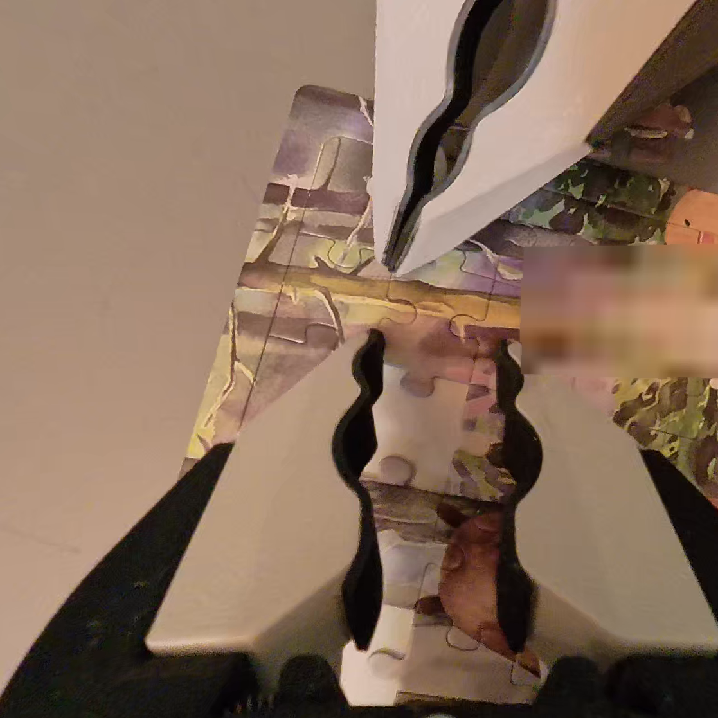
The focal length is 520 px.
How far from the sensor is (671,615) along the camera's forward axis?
58 millimetres

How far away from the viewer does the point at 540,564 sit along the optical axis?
0.067 m

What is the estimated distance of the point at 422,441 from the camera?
0.154 metres

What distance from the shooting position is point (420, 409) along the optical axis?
156 millimetres

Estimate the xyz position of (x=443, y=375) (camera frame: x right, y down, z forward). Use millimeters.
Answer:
(27, 5, 157)

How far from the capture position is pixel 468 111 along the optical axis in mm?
174

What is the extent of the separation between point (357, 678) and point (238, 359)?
0.325ft

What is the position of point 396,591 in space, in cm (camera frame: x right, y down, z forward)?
(1.2, 6.8, 14.7)

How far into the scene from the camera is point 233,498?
3.41 inches

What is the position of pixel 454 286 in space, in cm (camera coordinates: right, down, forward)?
(3.1, -2.2, 16.2)

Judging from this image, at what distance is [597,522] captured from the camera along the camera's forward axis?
0.237 ft

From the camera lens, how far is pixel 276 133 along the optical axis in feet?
0.581

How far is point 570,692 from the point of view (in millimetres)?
52
